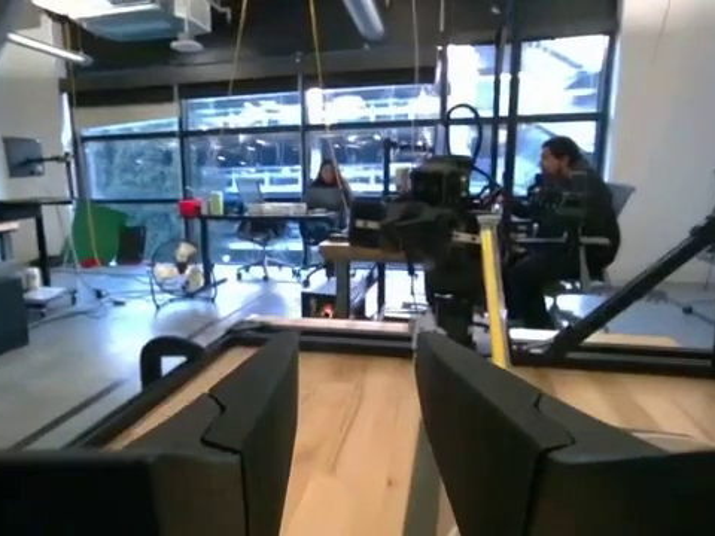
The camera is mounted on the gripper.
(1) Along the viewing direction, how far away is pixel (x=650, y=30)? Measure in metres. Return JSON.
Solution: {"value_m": 3.93}
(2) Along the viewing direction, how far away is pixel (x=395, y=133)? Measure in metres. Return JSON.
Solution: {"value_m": 4.52}
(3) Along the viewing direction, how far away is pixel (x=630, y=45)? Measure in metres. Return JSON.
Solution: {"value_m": 3.98}
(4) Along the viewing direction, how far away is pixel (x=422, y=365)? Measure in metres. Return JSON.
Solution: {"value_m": 0.10}
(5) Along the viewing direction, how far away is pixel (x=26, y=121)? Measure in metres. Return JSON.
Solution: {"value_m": 4.35}
